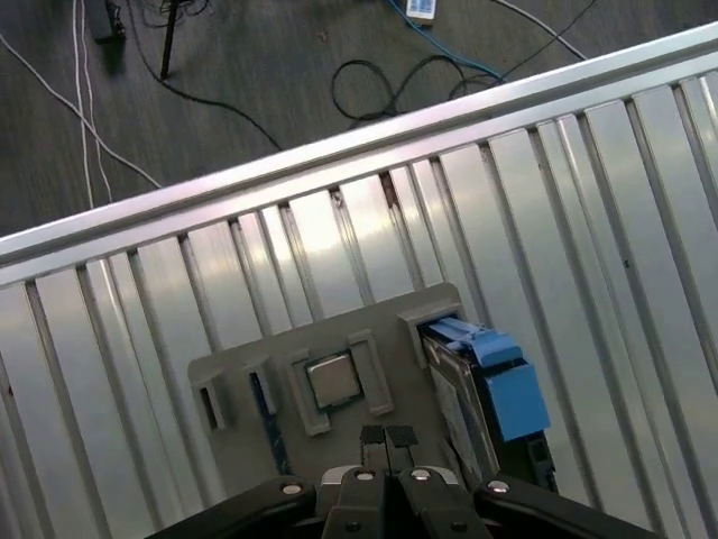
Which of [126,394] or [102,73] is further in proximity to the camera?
[102,73]

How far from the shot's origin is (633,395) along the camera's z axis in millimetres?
337

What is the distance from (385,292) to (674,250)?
0.229 m

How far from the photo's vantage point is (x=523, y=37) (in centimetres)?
120.8

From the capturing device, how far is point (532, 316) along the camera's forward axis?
0.341 m

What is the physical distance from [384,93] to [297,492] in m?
1.217

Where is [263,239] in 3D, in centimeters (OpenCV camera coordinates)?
(-7.1, -2.6, 33.8)

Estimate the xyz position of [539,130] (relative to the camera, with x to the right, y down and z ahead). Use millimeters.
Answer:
(141, -111, 343)

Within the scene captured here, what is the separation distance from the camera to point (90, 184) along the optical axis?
1.183 m

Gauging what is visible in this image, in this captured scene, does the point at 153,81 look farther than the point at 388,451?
Yes

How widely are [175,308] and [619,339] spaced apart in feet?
1.114

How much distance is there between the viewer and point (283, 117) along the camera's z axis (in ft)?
3.907

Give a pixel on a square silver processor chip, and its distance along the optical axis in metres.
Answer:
(333,381), 0.317 metres

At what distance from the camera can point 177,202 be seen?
33.6 centimetres

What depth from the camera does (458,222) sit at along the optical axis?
342mm

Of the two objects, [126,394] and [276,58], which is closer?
[126,394]

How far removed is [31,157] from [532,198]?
1.338m

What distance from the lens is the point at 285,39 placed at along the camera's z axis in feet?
3.918
